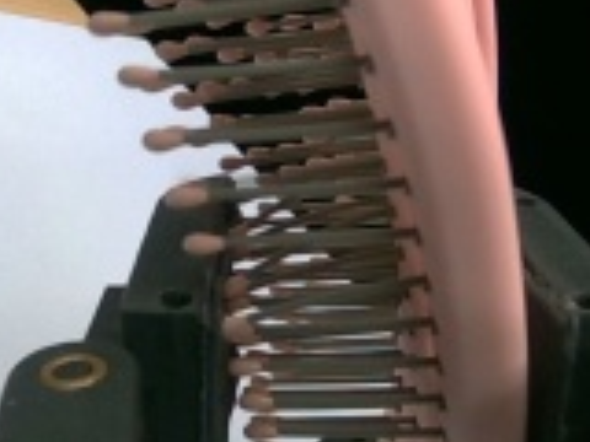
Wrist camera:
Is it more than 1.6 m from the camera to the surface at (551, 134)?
no
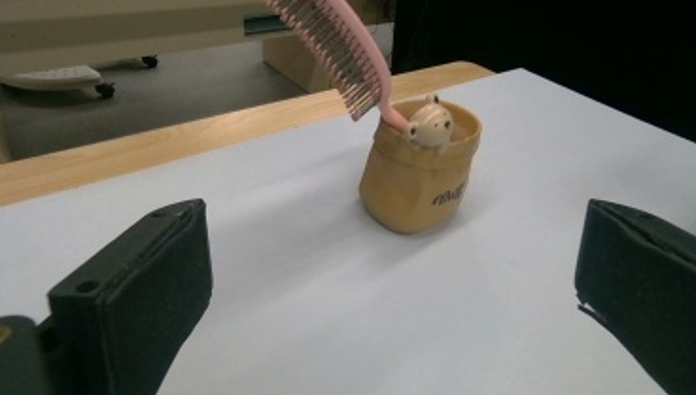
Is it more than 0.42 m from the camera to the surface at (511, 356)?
no
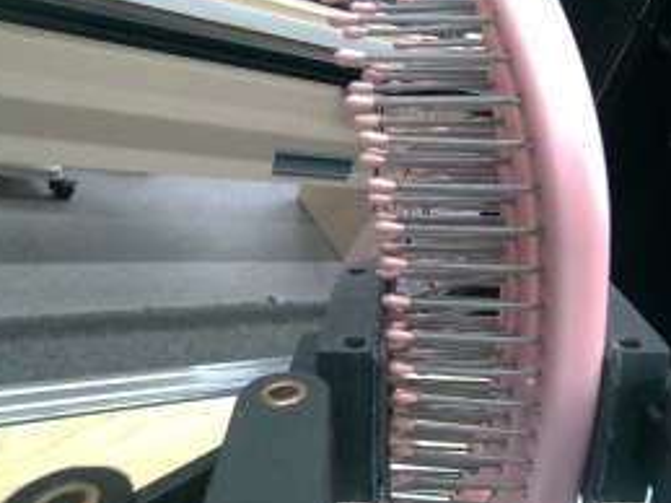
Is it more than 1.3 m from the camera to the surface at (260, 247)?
yes
